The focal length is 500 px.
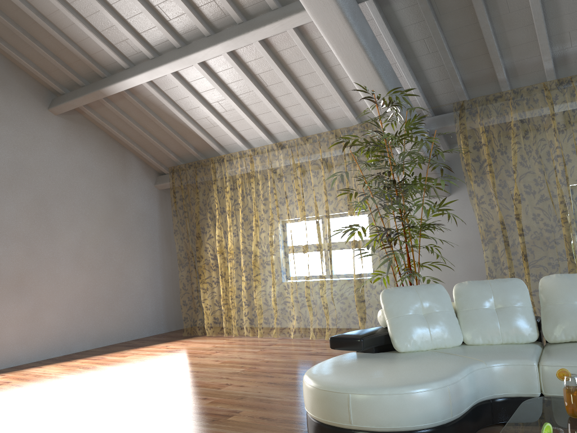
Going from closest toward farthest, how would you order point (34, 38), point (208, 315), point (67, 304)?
point (34, 38), point (67, 304), point (208, 315)

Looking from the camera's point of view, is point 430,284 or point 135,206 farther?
point 135,206

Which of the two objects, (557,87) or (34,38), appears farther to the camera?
(557,87)

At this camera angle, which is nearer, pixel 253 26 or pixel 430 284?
pixel 430 284

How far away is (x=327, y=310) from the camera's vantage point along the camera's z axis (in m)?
19.9

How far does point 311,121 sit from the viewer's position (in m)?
6.34

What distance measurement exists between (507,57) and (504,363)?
10.9 ft

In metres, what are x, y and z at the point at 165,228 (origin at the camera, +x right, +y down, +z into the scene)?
(-2.02, 0.19, 8.22)

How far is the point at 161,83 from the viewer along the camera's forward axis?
619 cm

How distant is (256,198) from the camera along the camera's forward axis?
16409 mm

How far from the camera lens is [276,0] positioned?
188 inches

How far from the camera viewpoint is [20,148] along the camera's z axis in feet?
20.7

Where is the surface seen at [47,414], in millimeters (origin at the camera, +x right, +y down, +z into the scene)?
(-1823, 1495, 3782)

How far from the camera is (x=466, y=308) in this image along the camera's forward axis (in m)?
3.31

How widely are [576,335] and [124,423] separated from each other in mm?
2957

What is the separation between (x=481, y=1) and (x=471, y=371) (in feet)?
10.6

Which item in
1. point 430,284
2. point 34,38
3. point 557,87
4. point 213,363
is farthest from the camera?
point 557,87

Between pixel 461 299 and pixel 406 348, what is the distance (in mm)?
545

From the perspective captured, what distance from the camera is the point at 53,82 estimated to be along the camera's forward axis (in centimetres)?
649

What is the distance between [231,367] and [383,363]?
241 centimetres

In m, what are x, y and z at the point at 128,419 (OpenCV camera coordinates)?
(-1.12, 1.42, 3.50)

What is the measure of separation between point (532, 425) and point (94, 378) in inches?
166

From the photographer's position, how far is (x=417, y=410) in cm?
239
